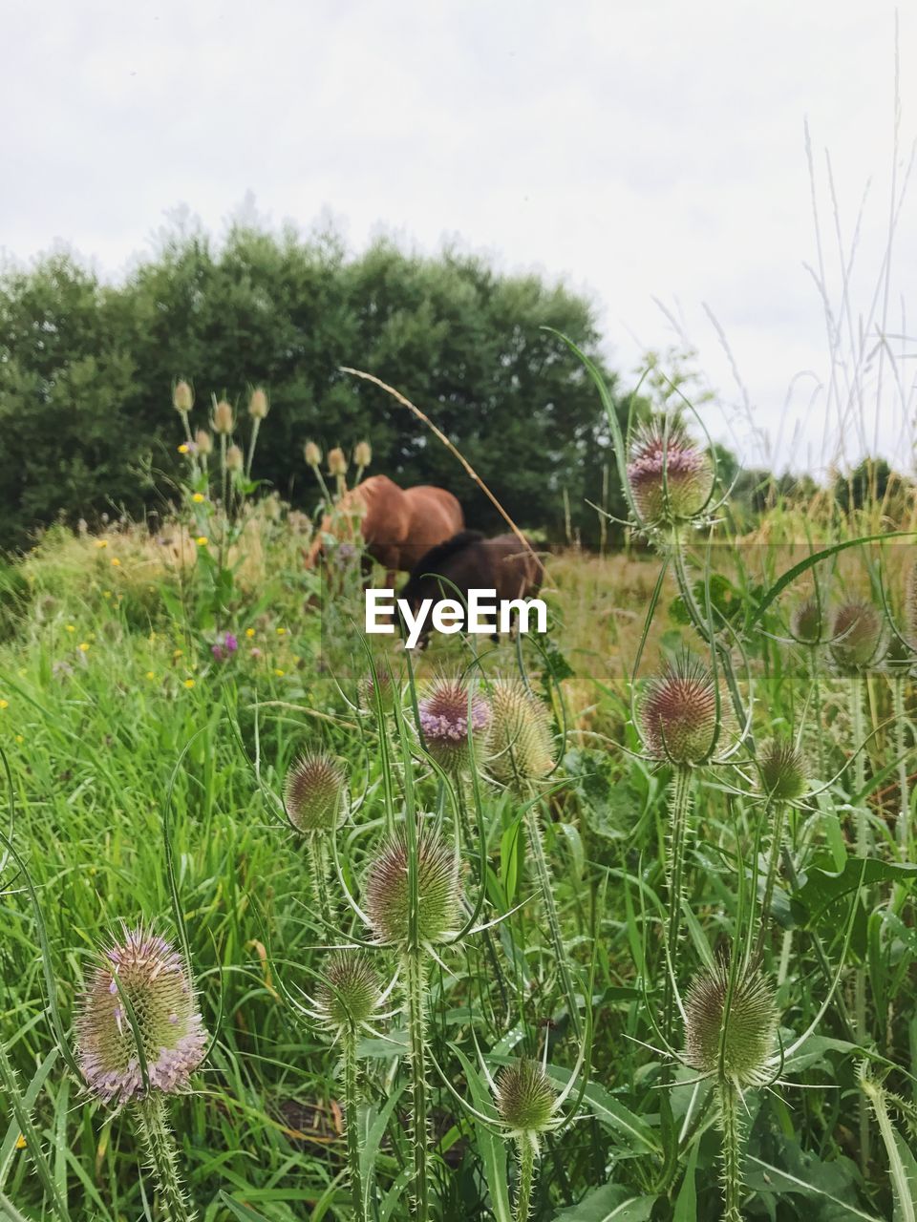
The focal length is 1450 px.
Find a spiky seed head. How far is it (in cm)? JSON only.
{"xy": [153, 1015], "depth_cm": 57.9}
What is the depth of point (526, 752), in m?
0.704
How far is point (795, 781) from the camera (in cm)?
72.1
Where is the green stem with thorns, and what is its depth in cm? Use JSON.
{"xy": [553, 913], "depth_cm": 67.6}
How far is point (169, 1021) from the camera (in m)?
0.582
